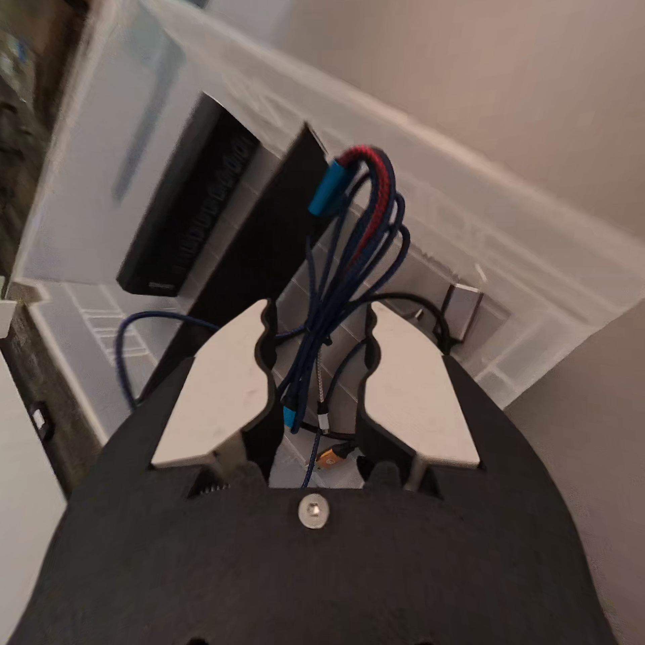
> Is the point at [5, 613] more in the foreground than the point at [520, 551]? Return JSON.
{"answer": false}
> closer one? the point at [529, 137] / the point at [509, 217]
Return JSON.
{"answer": "point at [509, 217]"}
> Depth of the point at [529, 33] from the viewer, in cm? Return JSON.
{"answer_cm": 15.3}
> What's the range from the camera to the point at [577, 360], in cm? Return JSON.
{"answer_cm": 14.4}
> How distant is the point at [263, 232] from the point at [5, 613], in cm? Return JSON.
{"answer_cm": 250.5}
> How far into the scene is the point at [263, 232], counting from the camera, in cm? Return JSON.
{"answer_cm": 15.8}
> Estimate how far the point at [529, 137] lies from the point at [529, 33] in the physical scene. I need it in cm. Return JSON.
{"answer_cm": 5.9}
